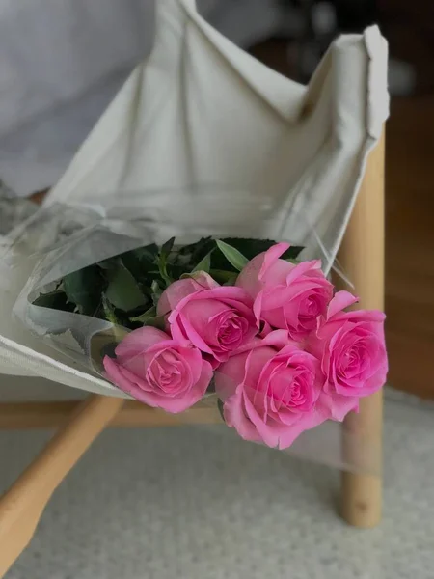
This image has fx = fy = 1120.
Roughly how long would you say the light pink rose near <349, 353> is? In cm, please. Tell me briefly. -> Probably 6.9 cm.
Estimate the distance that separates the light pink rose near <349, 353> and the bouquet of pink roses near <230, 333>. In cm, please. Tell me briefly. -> Around 6.6 cm.
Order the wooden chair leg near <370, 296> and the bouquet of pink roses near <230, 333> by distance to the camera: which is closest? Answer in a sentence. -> That would be the bouquet of pink roses.
